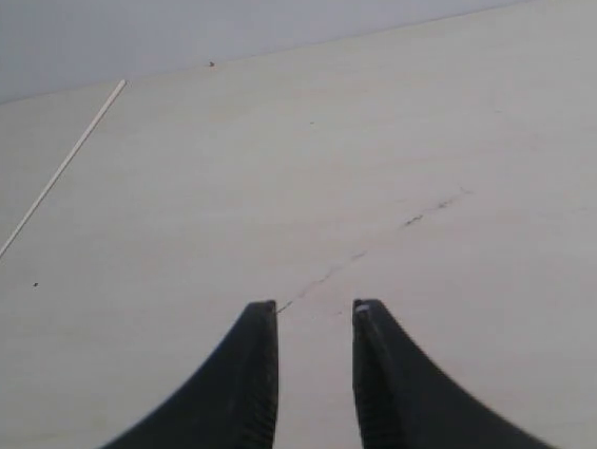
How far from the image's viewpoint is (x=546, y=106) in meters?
0.433

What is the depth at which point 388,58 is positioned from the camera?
1.867ft

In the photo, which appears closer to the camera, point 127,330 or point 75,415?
point 75,415

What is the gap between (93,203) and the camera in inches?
19.08

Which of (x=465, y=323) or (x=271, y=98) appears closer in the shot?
(x=465, y=323)

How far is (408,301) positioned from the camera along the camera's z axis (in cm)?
31.8

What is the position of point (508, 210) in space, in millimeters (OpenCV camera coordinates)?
(144, -9, 353)

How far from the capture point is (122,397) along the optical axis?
31.9cm

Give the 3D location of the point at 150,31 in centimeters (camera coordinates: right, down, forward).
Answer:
(-18.1, -23.6, 63.3)

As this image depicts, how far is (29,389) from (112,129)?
1.085ft

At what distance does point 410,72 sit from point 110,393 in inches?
15.94

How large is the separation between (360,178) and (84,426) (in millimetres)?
255

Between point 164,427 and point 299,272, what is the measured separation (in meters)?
0.287

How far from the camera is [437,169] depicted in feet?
1.324

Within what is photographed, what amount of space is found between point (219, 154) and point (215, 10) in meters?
0.222

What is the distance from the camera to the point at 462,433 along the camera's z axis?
68 mm

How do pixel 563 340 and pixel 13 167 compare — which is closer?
pixel 563 340

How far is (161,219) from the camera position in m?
0.441

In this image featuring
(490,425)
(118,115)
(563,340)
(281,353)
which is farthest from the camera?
(118,115)

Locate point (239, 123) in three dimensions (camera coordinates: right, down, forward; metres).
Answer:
(-0.061, -0.105, 0.535)

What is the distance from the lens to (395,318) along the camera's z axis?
0.989 feet

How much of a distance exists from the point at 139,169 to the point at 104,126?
0.130 metres

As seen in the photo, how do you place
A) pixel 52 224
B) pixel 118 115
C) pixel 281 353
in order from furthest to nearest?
pixel 118 115, pixel 52 224, pixel 281 353
